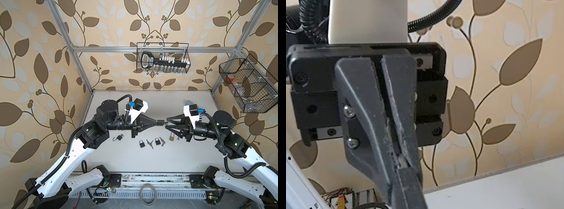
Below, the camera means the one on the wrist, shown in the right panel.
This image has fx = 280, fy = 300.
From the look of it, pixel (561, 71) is 32.2 in from the camera.
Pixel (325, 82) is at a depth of 6.8 in.
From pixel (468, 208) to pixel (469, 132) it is 8.4 in.
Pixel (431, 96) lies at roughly 8.5 in from the camera.
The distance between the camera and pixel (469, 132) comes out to 32.5 in.
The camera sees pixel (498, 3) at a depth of 28.4 in.
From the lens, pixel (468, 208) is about 27.5 in away.
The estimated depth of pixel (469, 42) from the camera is 29.1 in.
